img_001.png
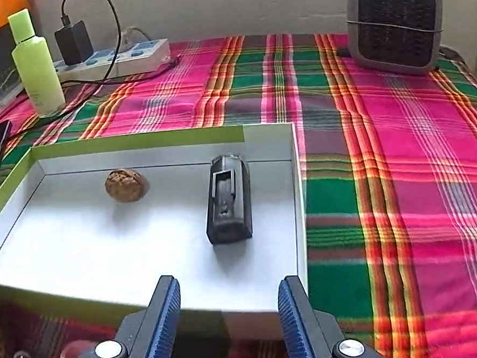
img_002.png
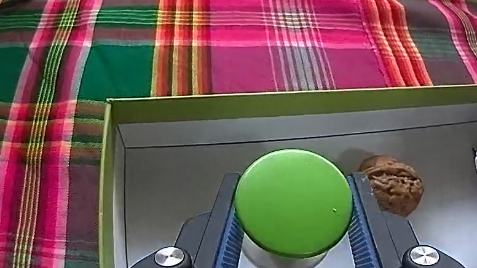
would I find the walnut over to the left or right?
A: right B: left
A
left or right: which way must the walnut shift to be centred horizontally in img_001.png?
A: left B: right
B
